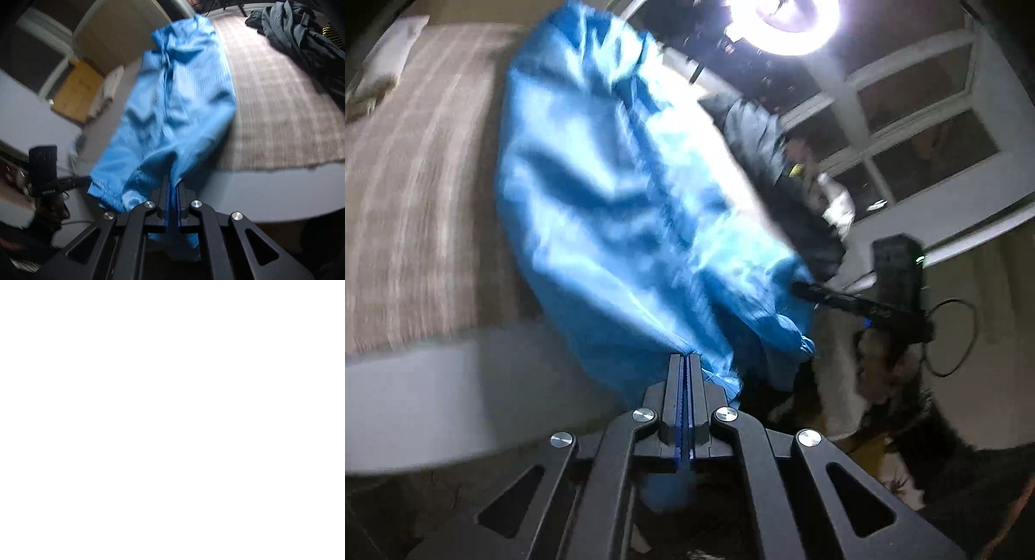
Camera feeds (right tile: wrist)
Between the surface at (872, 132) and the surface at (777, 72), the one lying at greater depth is the surface at (872, 132).
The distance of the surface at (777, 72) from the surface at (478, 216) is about 933 millimeters.
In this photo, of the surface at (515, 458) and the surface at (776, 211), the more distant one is the surface at (776, 211).
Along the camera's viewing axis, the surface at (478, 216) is 169 millimeters out.
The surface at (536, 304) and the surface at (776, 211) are 484 millimeters apart.
